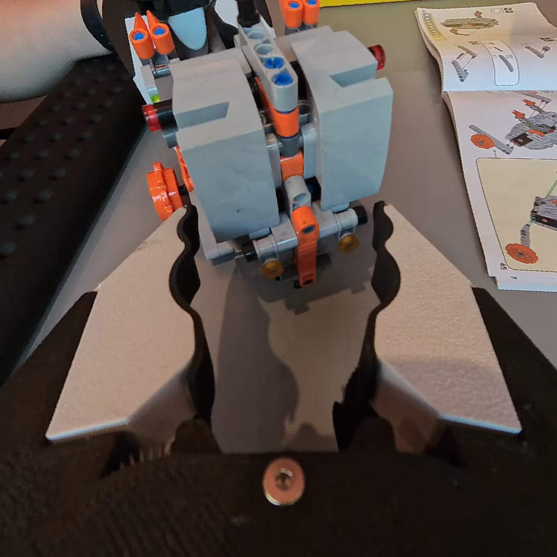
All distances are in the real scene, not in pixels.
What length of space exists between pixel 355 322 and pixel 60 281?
17.0 cm

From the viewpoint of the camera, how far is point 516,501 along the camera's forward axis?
0.06m

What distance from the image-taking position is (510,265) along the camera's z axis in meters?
0.18

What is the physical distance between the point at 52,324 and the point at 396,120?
0.888ft

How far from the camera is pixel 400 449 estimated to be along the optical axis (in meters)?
0.07

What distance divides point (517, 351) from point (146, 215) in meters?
0.22

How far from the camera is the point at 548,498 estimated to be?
5.5 cm

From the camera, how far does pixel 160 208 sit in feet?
0.68

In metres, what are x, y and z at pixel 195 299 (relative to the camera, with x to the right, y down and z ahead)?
(-0.045, 0.009, 0.200)

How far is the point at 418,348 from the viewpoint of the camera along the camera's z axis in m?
0.08

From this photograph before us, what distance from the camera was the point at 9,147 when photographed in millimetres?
262

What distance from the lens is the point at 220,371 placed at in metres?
0.18

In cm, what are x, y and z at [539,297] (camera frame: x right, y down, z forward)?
(13.1, 0.8, 17.6)

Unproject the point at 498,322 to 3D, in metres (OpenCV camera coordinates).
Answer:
(0.050, 0.009, 0.080)

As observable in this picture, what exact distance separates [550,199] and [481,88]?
4.96 inches

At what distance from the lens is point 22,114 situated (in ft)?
1.63
